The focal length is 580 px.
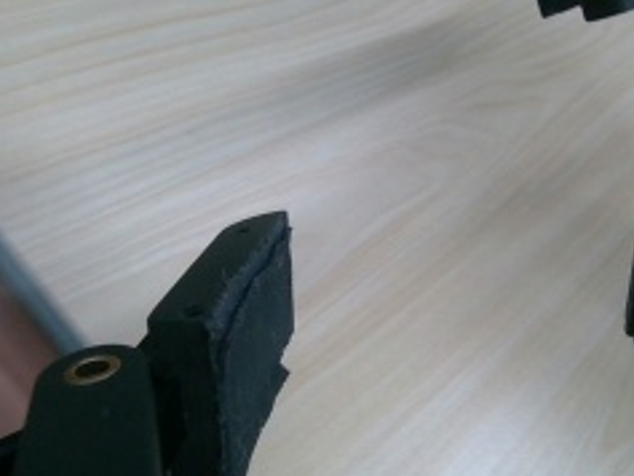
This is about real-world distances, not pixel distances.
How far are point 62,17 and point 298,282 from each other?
0.162 m

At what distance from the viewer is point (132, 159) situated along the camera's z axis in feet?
0.864

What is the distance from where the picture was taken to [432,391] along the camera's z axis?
10.19 inches

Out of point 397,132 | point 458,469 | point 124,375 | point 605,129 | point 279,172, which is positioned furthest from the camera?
point 605,129

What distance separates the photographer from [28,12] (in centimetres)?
27.8

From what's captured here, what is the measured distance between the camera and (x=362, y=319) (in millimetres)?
264

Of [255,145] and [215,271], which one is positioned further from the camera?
[255,145]

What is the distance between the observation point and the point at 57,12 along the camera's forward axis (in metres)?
0.283

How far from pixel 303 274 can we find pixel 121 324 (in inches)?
2.97

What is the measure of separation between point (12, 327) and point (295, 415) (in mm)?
106

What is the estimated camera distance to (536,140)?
35.0 centimetres

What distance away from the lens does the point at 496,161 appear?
1.087ft

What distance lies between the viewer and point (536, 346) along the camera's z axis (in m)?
0.286

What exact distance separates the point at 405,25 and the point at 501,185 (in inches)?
4.70

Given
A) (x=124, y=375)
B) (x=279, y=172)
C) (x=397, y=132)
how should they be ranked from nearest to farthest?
(x=124, y=375)
(x=279, y=172)
(x=397, y=132)

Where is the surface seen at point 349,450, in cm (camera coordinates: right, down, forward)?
(1.4, 8.6, 23.8)

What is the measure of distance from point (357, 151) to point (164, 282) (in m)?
0.117

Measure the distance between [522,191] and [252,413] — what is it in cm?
28.2

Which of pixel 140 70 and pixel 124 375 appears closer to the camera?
pixel 124 375

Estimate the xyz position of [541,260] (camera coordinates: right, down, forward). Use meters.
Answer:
(0.126, 0.013, 0.311)

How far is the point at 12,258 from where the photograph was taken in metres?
0.233

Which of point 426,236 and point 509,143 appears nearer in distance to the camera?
point 426,236

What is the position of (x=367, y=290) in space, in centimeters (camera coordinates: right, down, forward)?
(2.5, 2.4, 27.1)
